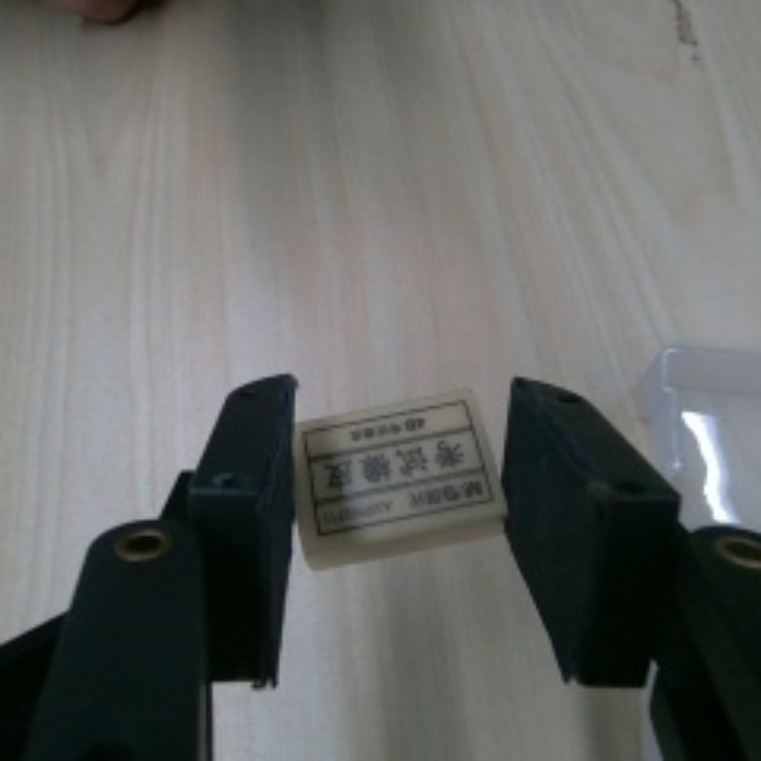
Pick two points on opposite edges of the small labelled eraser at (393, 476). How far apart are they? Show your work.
Real span ~ 2.2 cm
Endpoints: (380, 407), (408, 550)
Span in pixels = sqrt((408 - 380)**2 + (550 - 407)**2) = 146 px
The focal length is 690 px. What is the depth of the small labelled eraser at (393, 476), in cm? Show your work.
Distance from the camera = focal length * real span / span in pixels = 690 * 2.2 / 146 = 10.4 cm
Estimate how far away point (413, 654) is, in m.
0.157
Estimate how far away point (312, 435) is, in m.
0.106
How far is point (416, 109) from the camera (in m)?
0.222
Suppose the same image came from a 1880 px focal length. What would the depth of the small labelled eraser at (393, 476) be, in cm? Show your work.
Distance from the camera = focal length * real span / span in pixels = 1880 * 2.2 / 146 = 28.3 cm
